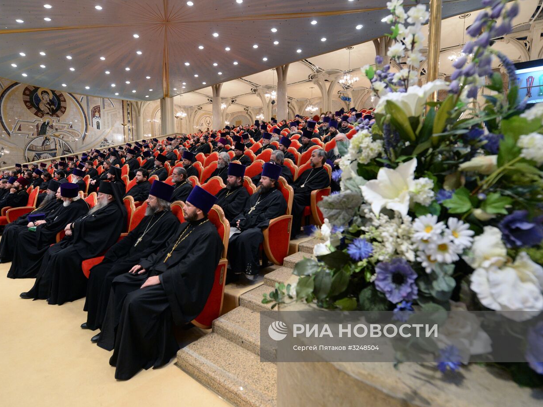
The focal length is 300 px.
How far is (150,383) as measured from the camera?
7.92 ft

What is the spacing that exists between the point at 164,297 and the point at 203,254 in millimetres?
508

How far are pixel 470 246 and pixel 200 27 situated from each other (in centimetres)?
1206

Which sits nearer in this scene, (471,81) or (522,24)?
(471,81)

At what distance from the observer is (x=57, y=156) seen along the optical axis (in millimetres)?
20097

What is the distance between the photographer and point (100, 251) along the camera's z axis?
405cm

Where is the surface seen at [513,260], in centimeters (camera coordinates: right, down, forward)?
(67, 16, 86)

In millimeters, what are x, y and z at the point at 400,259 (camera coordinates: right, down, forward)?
(396, 172, 941)

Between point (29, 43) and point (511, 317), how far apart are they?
15.5 m

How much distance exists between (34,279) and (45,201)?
263 cm

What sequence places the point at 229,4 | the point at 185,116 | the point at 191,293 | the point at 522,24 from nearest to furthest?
the point at 191,293 < the point at 229,4 < the point at 522,24 < the point at 185,116

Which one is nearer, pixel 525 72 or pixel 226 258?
pixel 226 258

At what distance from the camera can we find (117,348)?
8.47ft

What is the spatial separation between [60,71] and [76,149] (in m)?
7.95

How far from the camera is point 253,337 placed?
103 inches

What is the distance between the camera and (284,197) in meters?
4.30

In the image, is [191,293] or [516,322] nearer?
[516,322]

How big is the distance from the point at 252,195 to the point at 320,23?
8435mm

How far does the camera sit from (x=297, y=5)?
361 inches

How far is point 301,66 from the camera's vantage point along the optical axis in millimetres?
19692

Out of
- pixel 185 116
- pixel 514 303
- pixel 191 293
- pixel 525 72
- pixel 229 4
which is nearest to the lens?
pixel 514 303

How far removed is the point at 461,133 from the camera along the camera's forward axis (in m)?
1.03

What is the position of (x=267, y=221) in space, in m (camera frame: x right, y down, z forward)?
(-0.05, 0.24, 3.84)
